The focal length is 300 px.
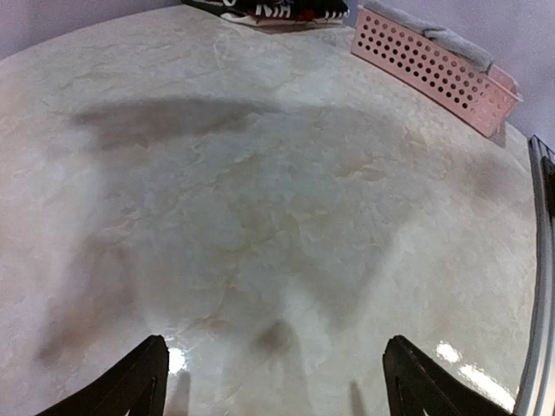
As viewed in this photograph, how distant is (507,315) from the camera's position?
0.571 feet

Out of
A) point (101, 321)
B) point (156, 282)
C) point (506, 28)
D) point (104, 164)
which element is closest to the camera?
point (101, 321)

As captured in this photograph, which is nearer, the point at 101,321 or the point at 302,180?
the point at 101,321

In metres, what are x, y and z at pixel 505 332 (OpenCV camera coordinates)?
(0.176, 0.099, 0.164)

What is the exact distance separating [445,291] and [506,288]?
0.251ft

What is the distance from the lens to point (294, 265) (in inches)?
6.85

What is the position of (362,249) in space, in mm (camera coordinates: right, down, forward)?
(58, 31, 191)

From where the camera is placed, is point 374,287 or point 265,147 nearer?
point 374,287

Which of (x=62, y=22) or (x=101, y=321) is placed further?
(x=62, y=22)

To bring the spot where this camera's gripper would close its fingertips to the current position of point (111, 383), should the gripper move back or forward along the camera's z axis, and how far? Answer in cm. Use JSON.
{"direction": "back", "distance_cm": 3.3}

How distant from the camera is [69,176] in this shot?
0.593 feet

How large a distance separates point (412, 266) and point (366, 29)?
387 mm

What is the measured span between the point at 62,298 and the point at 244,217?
12.3 cm

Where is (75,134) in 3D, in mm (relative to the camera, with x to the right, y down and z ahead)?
(-171, -59, 207)

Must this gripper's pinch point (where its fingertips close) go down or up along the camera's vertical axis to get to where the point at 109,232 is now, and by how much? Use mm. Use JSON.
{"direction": "up", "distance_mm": 35}

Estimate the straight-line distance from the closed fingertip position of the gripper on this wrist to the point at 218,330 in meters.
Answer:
0.058

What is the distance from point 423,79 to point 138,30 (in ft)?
1.463

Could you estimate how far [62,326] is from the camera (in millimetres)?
119

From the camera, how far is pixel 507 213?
0.256m

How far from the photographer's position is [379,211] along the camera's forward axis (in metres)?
0.217

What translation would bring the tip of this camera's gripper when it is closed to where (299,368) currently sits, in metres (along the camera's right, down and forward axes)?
(0.012, 0.032, 0.042)

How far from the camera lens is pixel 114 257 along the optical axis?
0.501 feet

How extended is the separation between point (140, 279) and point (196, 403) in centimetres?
7.3

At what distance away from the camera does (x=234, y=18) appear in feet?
1.423

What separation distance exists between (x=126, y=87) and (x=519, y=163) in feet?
1.777

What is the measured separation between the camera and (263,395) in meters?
0.123

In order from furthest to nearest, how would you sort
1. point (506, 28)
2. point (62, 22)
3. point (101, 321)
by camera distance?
point (506, 28), point (62, 22), point (101, 321)
